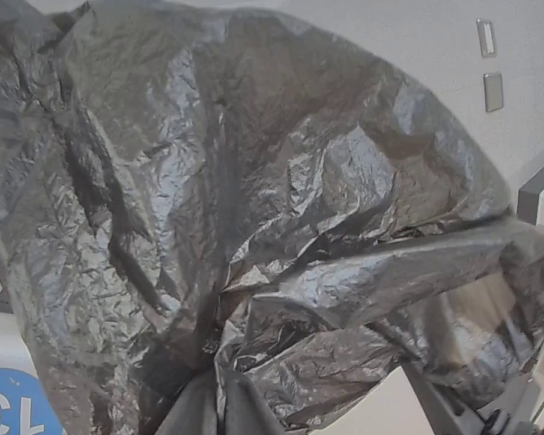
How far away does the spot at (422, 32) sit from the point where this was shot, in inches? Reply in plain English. The estimated depth of the spot at (422, 32) from the camera is 25.5 in.
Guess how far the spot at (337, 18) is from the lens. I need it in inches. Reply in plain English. The spot at (337, 18) appears at a camera distance of 20.7 in.
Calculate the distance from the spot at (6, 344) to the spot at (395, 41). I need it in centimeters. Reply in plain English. The direct distance between the spot at (6, 344) and the spot at (395, 41) works out to 81.2 cm.
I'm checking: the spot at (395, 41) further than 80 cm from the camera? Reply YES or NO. NO.
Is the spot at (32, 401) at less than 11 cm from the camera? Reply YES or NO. NO.
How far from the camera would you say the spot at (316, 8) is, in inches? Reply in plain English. The spot at (316, 8) lies at roughly 19.7 in from the camera.
